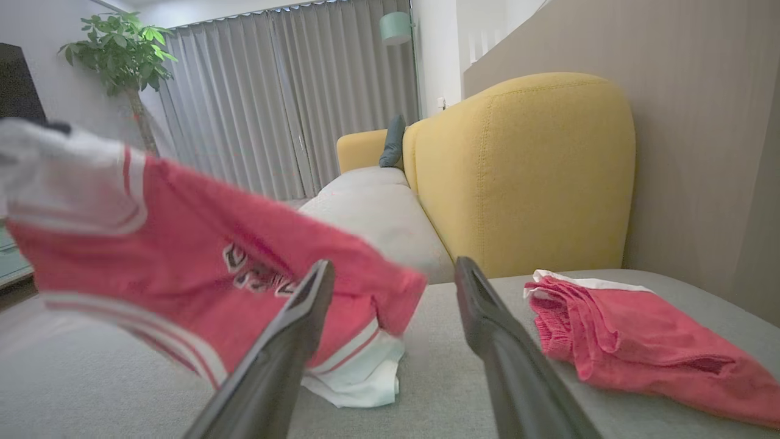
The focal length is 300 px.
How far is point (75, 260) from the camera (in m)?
0.218
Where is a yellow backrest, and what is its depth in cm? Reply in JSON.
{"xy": [530, 171], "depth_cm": 51.7}
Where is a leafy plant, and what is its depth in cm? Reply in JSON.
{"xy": [121, 49], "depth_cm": 259.6}
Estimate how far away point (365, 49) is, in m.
3.329
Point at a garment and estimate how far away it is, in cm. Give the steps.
Location: (201, 269)
Endpoints: (152, 346), (221, 182)
Size in the image = sqrt((221 - 152)^2 + (346 - 182)^2) = 178 px
Actual size: about 14.5 cm
Distance = focal length * actual size / size in the image = 300 * 14.5 / 178 = 24.4 cm
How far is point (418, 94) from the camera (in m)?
3.279
